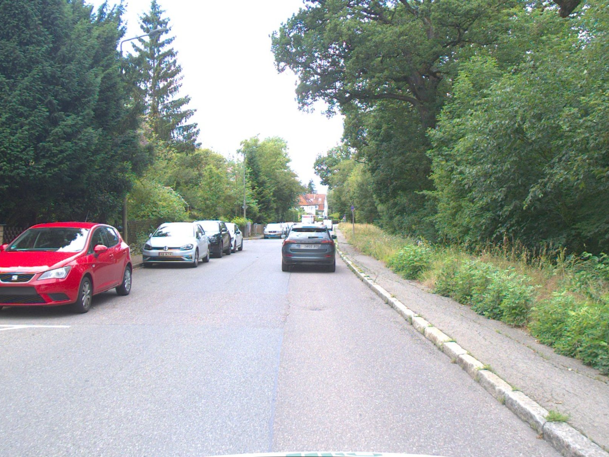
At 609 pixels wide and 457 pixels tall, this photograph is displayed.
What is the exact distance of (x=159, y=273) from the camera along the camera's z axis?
699 inches

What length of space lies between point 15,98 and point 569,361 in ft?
38.2

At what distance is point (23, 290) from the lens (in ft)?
30.8

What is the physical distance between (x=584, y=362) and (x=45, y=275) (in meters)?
7.53

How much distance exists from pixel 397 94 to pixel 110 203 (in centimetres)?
2271

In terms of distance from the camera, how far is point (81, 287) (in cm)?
992

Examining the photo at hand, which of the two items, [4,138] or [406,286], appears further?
[406,286]

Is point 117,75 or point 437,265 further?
point 117,75

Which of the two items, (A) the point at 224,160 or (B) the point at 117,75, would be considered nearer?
(B) the point at 117,75

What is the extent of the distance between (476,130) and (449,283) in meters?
6.18

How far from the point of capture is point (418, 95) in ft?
111

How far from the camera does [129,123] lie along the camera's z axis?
21.4 metres

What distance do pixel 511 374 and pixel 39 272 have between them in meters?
7.05

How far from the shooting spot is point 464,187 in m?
21.9

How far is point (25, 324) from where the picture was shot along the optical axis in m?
8.79

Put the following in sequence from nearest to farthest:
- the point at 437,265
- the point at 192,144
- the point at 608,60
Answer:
the point at 608,60 → the point at 437,265 → the point at 192,144

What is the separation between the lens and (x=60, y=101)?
14242 millimetres

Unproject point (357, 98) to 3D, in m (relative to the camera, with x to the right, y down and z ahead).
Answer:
(3.06, -7.16, 35.33)

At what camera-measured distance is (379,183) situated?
40988 millimetres

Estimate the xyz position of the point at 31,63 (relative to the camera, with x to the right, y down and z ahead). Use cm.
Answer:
(-584, -337, 1310)

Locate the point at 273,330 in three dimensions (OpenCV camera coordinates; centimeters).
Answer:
(-43, 137, 870)

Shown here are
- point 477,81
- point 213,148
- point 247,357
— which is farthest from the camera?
point 213,148

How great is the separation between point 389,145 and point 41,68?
24103 mm
